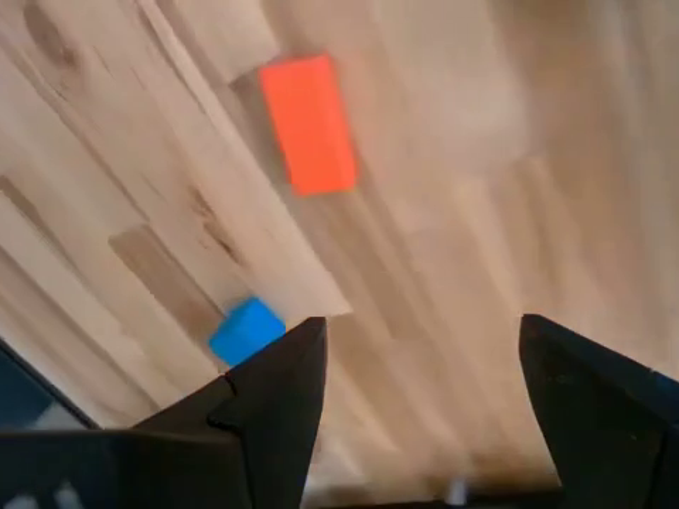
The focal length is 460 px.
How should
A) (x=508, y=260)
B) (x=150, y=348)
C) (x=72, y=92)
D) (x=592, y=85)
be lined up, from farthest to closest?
(x=150, y=348) → (x=72, y=92) → (x=508, y=260) → (x=592, y=85)

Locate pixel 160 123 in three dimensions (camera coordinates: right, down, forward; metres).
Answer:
(-0.094, -0.069, 0.252)

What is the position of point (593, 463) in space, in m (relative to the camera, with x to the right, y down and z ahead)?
(0.042, 0.034, 0.071)

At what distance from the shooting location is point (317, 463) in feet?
1.28

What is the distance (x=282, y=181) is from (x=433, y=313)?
0.12 m

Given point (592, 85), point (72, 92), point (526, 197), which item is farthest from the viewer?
point (72, 92)

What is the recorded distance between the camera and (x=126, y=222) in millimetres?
299

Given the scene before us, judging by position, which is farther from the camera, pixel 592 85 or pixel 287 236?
pixel 287 236

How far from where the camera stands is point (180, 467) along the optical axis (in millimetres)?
47

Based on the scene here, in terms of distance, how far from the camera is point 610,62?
6.82 inches

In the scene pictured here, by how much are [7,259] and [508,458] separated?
38.8 centimetres

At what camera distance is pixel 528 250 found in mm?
228

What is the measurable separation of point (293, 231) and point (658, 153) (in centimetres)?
18.4

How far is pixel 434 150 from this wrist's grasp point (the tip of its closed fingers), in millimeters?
130

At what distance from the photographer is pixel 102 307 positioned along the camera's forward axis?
35.2 cm

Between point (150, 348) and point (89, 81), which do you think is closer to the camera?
point (89, 81)

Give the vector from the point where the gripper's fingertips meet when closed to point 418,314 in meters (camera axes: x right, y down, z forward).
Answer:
(0.026, 0.017, 0.166)

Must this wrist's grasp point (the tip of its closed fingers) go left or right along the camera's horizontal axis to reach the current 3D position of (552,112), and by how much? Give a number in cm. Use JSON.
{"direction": "right", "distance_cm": 7.1}

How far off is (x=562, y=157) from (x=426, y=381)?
0.17 meters

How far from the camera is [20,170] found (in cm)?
29.9

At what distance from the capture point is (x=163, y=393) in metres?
0.39

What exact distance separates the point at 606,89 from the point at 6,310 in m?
0.44

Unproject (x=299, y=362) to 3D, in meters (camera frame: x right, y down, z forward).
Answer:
(-0.007, 0.019, 0.083)

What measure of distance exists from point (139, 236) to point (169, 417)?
0.26 metres

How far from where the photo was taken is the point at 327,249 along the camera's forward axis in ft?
0.87

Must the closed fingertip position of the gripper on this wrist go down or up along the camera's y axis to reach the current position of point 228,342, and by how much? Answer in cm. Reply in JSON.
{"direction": "down", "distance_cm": 3.5}

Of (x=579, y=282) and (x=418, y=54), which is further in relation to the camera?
(x=579, y=282)
